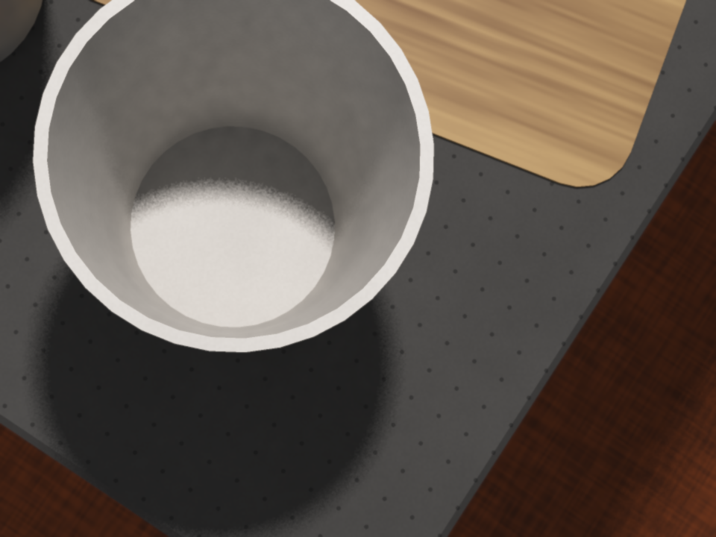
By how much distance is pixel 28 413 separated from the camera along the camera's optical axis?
48.3cm

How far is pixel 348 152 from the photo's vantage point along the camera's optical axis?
0.46 m

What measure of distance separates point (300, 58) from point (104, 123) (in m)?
0.05

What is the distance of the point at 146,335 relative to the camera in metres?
0.49

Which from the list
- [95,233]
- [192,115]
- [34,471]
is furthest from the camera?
[34,471]

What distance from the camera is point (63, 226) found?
39.3cm

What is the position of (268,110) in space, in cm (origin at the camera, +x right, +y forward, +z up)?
(-2.4, 47.9, 4.2)

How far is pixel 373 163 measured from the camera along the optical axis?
0.44 meters

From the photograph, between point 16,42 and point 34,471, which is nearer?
point 16,42

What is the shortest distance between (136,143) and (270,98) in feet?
0.12

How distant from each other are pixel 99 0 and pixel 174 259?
76 millimetres

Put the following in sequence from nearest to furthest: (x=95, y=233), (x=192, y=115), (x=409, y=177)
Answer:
(x=409, y=177)
(x=95, y=233)
(x=192, y=115)

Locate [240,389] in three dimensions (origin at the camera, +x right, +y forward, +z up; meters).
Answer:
(-0.032, 0.488, -0.033)

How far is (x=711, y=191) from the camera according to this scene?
1.42m

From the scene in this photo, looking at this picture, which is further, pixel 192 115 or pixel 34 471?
pixel 34 471

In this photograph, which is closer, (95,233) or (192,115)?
(95,233)

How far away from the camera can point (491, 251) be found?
0.50 meters

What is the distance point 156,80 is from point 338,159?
0.06 metres

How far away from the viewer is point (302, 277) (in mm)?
490

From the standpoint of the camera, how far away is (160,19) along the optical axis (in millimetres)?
415

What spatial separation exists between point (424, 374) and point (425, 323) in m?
0.01

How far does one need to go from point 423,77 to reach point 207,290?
0.279 feet

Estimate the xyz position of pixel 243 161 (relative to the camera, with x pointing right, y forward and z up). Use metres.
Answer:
(-0.031, 0.493, 0.029)
